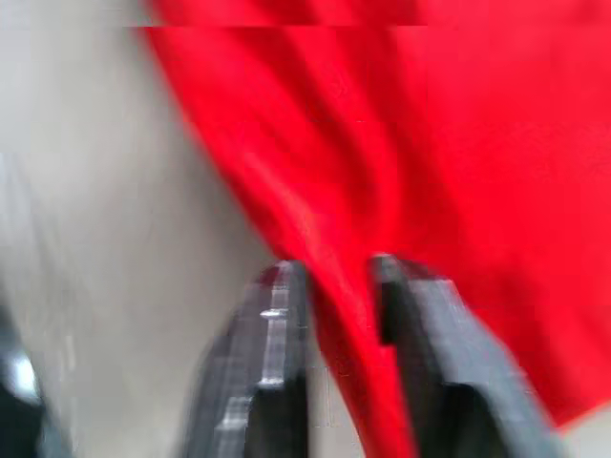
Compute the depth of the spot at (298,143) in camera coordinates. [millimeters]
116 millimeters

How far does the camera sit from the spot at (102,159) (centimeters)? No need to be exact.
12 centimeters

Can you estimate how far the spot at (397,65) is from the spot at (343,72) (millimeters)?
19 millimeters

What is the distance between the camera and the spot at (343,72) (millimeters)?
121 millimeters

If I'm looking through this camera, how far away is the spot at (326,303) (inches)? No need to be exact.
4 inches

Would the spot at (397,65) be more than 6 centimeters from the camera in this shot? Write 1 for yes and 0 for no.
1

